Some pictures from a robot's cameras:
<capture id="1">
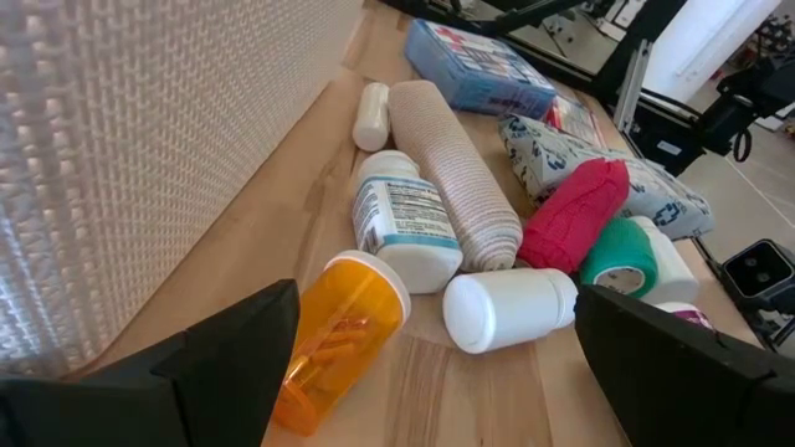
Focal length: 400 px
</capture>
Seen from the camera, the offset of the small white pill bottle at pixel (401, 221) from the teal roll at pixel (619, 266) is 14.7cm to the left, 2.9cm up and 5.5cm back.
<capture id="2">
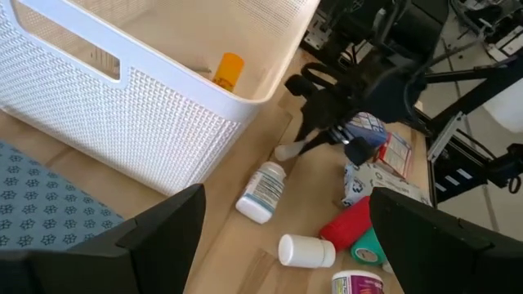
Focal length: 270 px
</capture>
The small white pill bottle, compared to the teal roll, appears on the left side in the image.
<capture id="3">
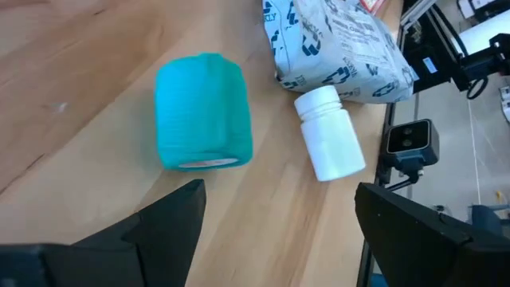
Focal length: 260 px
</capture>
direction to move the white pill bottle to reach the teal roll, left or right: left
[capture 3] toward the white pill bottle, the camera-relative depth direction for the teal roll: farther
